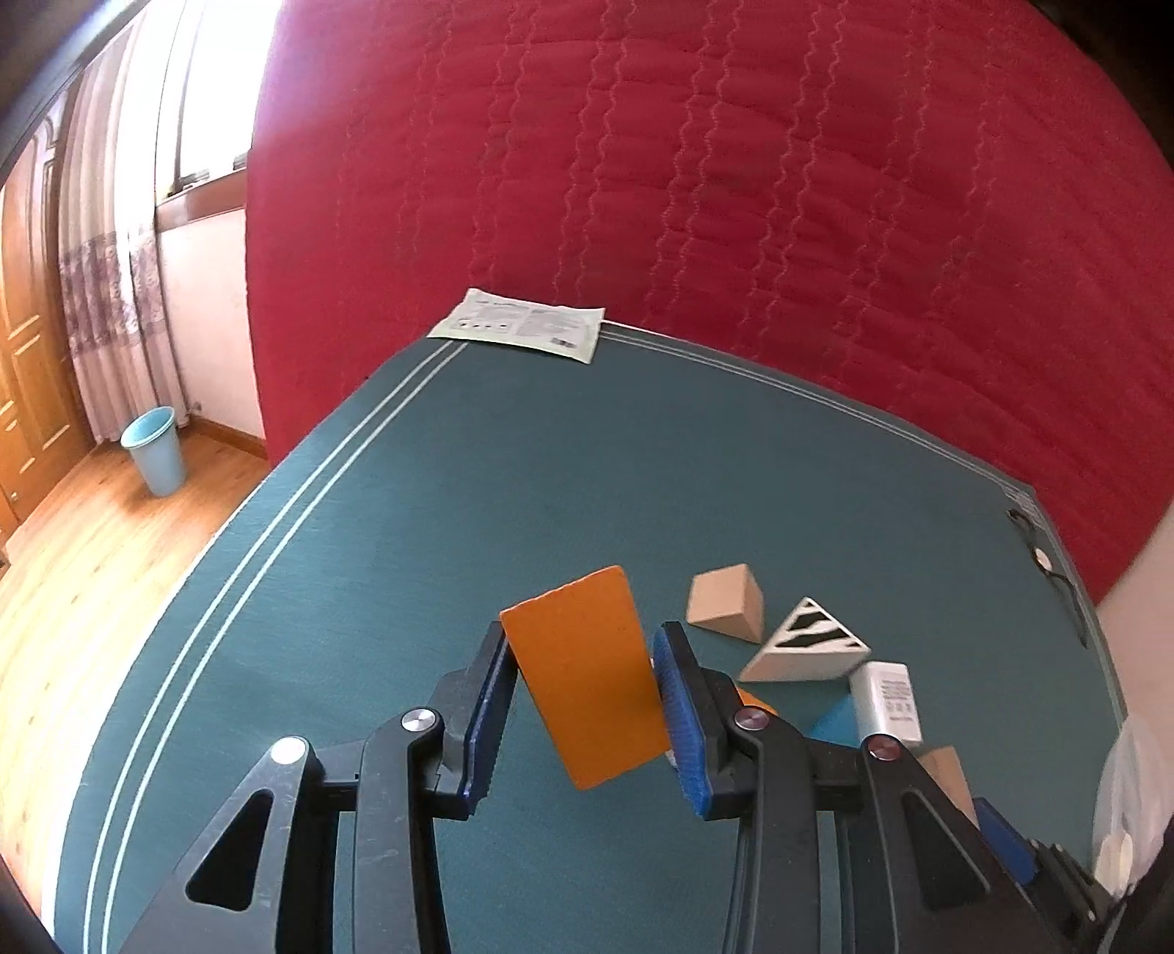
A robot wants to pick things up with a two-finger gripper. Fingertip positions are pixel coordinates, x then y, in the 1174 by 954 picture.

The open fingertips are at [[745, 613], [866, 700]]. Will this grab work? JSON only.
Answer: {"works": true}

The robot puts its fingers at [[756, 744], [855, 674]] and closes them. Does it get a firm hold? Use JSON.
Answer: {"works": false, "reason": "slips"}

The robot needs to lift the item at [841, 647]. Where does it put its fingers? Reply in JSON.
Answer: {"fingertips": [[780, 607], [803, 699]]}

